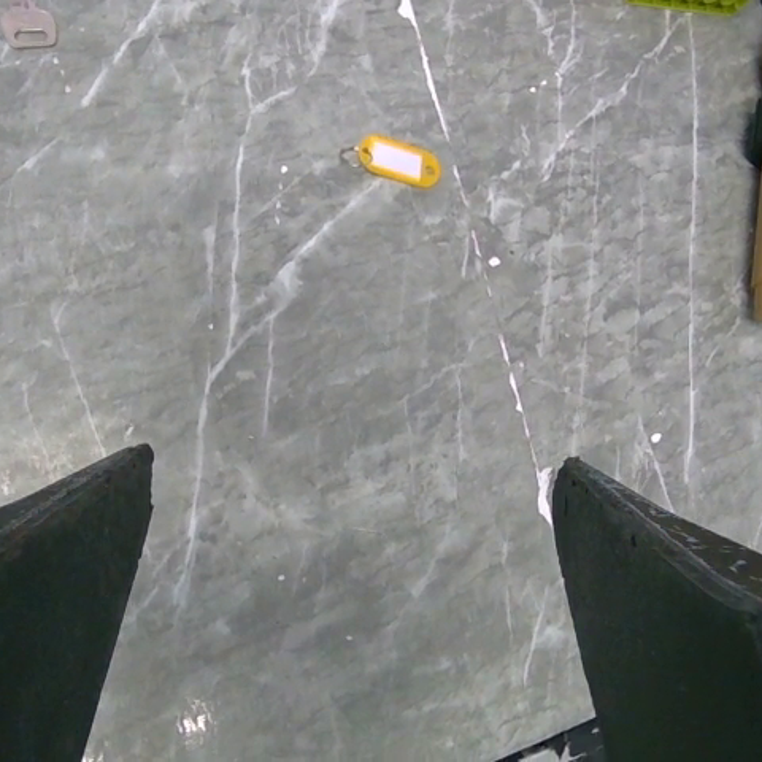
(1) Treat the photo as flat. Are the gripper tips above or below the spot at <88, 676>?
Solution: above
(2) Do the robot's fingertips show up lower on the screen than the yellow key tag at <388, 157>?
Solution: yes
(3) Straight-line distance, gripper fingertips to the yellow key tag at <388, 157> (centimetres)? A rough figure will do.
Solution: 27 centimetres
